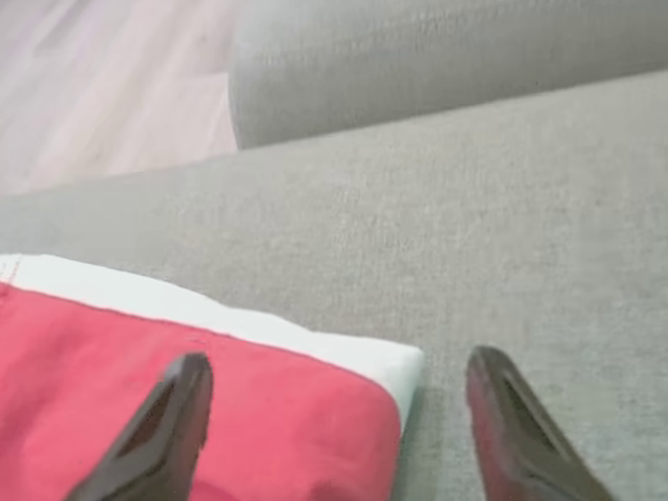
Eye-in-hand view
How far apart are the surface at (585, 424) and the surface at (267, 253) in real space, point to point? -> Just about 15.0cm.
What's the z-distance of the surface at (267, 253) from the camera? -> Around 27.4cm.
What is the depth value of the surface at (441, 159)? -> About 28.8cm.
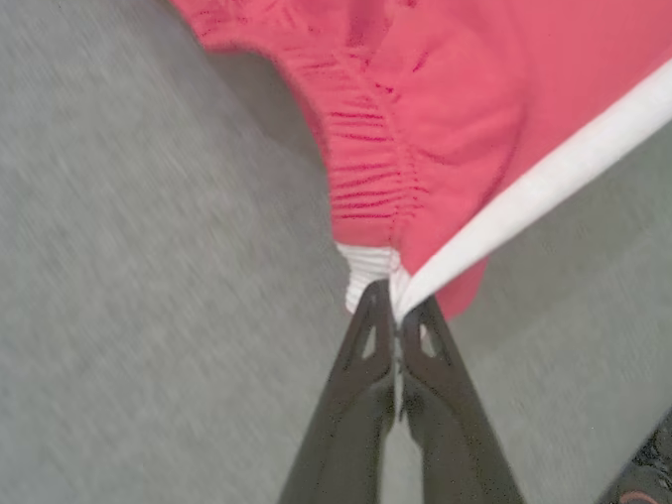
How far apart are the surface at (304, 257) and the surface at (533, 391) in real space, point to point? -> Just about 11.4cm.
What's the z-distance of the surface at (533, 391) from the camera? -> Around 19.8cm.
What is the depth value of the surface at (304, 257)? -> About 17.1cm.
